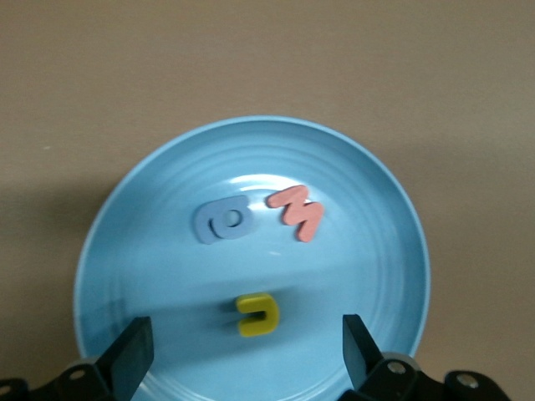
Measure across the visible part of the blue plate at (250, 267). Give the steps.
Physical size ≈ 19.1 cm
Opposite edges: (80, 258), (428, 258)
Size in the image = 428 - 80 = 348 px
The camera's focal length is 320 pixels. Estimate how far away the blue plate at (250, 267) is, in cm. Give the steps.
Depth = focal length * physical size / size in the image = 320 * 19.1 / 348 = 17.6 cm
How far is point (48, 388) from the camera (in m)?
0.100
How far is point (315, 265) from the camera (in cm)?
20.2
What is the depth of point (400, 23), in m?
0.212
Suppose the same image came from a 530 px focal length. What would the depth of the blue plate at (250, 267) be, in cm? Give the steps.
Depth = focal length * physical size / size in the image = 530 * 19.1 / 348 = 29.1 cm
